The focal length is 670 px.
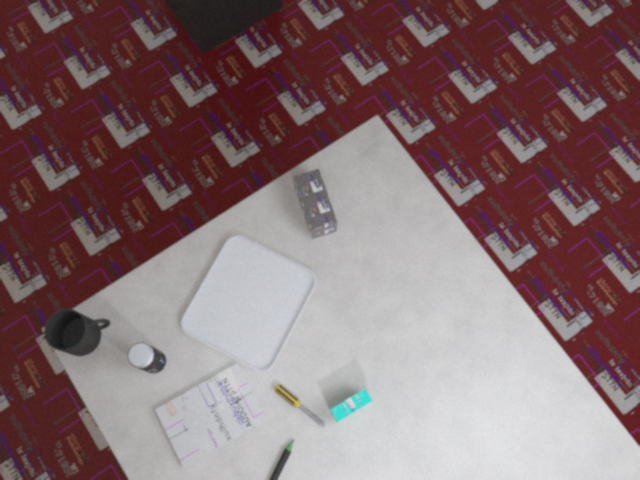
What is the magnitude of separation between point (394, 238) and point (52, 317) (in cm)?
77.5

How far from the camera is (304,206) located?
1.51m

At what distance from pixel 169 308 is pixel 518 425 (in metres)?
0.81

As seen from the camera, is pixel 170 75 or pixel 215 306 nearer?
pixel 215 306

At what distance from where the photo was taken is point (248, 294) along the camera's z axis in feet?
5.01

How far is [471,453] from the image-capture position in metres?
1.44

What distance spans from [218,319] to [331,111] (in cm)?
120.2

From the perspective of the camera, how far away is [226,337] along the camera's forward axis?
1.50m

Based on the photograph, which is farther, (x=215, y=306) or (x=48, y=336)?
(x=215, y=306)

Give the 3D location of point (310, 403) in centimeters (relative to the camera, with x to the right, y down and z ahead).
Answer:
(-2.1, 35.7, 146.3)

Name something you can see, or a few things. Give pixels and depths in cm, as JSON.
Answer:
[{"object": "mug", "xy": [72, 330], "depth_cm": 150.1}, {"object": "screwdriver", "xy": [296, 403], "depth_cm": 144.4}]

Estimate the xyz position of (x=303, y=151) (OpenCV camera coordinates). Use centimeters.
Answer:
(-6.0, -32.2, 243.4)

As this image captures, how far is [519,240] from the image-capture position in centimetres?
234.4

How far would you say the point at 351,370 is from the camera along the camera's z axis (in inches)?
58.40

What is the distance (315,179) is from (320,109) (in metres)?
1.01

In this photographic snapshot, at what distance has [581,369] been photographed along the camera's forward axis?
222.0cm

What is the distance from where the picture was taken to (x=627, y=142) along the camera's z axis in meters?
2.45
